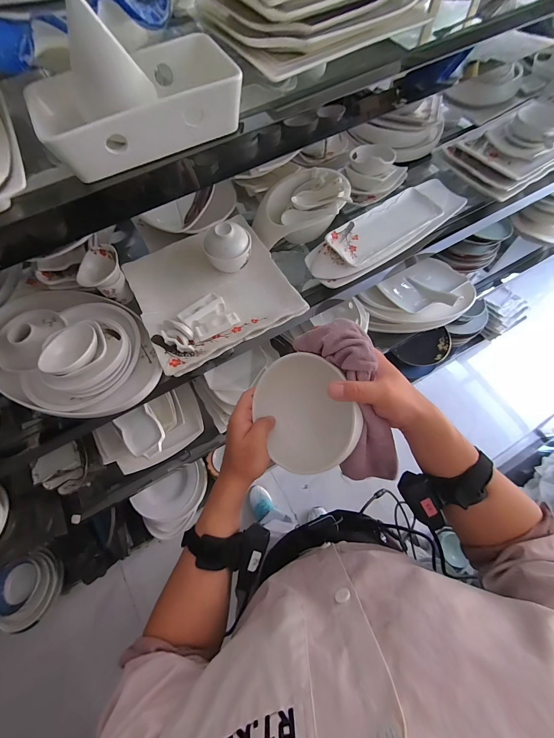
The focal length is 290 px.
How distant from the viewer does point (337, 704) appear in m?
0.180

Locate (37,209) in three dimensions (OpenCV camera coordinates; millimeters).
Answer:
(-314, -209, 375)

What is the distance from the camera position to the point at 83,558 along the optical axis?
1.198 meters

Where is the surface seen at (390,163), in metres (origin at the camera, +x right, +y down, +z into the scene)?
(0.308, -0.556, 0.775)

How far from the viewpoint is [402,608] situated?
241 mm

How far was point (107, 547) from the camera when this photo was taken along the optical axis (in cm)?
122.9

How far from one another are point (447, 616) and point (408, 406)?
0.582ft

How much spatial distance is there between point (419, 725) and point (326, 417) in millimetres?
287

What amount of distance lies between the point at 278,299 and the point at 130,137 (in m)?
0.368

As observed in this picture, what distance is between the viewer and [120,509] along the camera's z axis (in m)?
1.263

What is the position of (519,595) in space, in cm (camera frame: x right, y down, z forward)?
(24.0, 22.5, 28.4)

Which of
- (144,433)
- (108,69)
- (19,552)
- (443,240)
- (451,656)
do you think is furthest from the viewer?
(19,552)

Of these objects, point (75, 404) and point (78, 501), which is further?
point (78, 501)

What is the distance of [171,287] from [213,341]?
201mm

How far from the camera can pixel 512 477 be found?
1388 millimetres

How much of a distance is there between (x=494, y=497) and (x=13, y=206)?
26.78 inches

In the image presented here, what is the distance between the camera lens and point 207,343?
1.991 feet

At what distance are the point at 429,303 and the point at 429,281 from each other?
0.483 feet

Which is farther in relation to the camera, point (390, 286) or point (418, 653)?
point (390, 286)

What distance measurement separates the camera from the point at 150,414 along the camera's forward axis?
84.1 centimetres

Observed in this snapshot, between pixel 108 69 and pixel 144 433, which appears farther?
pixel 144 433

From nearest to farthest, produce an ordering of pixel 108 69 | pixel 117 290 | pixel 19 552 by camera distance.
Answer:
pixel 108 69 < pixel 117 290 < pixel 19 552

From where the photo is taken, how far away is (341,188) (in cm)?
66.2
